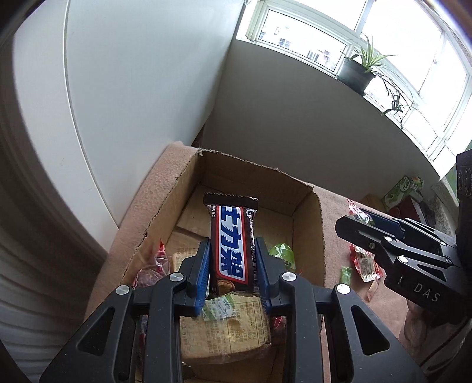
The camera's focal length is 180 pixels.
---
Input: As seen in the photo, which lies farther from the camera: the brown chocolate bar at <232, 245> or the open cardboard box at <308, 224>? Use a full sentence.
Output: Of the brown chocolate bar at <232, 245> and the open cardboard box at <308, 224>, the one with the larger depth is the open cardboard box.
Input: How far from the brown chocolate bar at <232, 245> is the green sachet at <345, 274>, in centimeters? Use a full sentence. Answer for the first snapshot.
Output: The 3D distance between the green sachet at <345, 274> and the brown chocolate bar at <232, 245> comes to 23.3 cm.
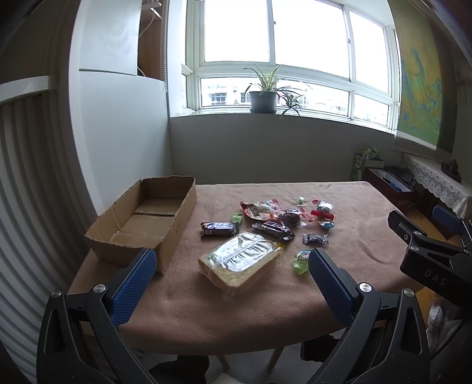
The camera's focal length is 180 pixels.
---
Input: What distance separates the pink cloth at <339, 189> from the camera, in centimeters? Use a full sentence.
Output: From the viewpoint of this photo, the pink cloth at <339, 189> is 52.0 cm away.
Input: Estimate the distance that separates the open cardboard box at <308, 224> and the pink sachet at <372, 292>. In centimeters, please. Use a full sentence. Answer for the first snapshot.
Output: The actual distance between the open cardboard box at <308, 224> and the pink sachet at <372, 292> is close to 19.6 cm.
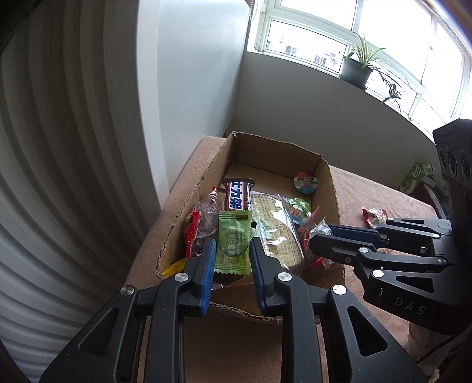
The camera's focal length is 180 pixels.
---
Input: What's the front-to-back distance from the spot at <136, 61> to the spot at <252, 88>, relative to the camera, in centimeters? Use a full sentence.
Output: Subtracting the depth of the spot at <136, 61> from that of the spot at <252, 88> gives 57.4 cm.
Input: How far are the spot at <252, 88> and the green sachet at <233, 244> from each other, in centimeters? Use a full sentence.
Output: The direct distance between the spot at <252, 88> and the green sachet at <233, 244> works out to 74.3 cm.
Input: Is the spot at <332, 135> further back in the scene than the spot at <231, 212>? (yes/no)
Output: Yes
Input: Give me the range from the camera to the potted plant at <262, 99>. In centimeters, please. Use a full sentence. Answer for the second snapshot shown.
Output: Looking through the camera, the potted plant at <262, 99> is about 82.8 cm away.
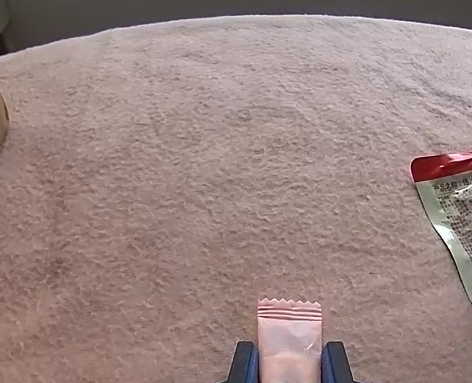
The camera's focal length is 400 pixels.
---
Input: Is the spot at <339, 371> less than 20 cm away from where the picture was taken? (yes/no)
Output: Yes
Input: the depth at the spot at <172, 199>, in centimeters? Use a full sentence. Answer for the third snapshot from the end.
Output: The depth at the spot at <172, 199> is 47.6 cm.
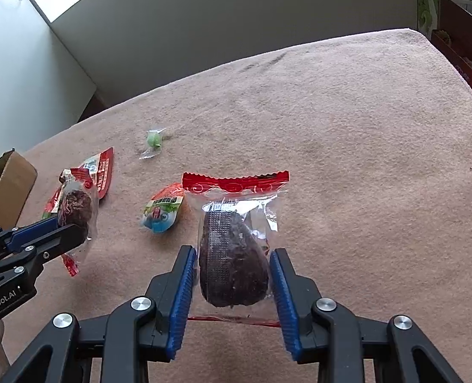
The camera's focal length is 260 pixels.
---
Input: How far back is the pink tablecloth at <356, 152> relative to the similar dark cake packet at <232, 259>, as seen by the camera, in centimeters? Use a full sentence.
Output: With the similar dark cake packet at <232, 259> set to zero depth, the pink tablecloth at <356, 152> sits at 8.3 cm.
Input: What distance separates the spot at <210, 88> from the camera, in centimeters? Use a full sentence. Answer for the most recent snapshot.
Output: From where the picture was taken, the spot at <210, 88> is about 29.7 cm away.
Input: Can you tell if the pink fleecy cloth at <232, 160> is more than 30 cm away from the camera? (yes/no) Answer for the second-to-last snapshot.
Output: No
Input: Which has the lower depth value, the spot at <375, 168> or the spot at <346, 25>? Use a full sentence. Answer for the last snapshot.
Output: The spot at <375, 168> and the spot at <346, 25> differ in depth, and the closer of them is the spot at <375, 168>.
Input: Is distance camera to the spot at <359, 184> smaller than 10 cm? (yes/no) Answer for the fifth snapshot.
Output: No
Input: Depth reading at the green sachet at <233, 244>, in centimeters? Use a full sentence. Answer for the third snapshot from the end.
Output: From the lens, the green sachet at <233, 244> is about 12.2 cm away.
